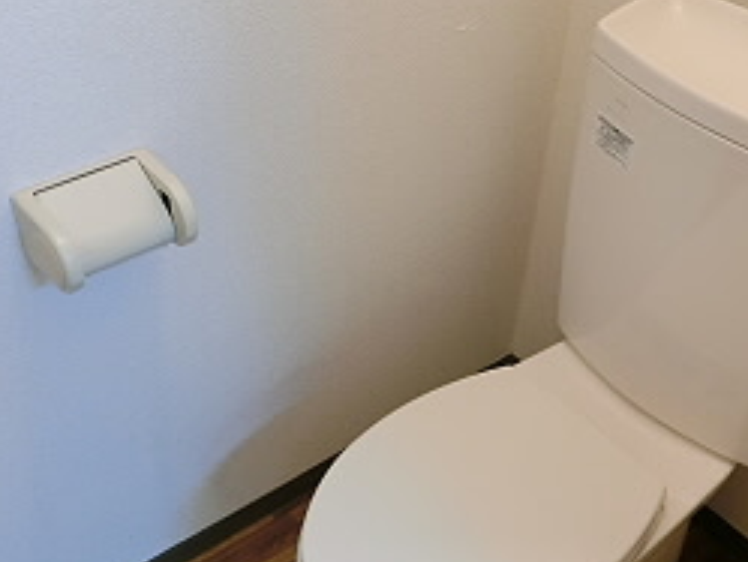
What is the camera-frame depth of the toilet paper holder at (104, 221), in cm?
107.0
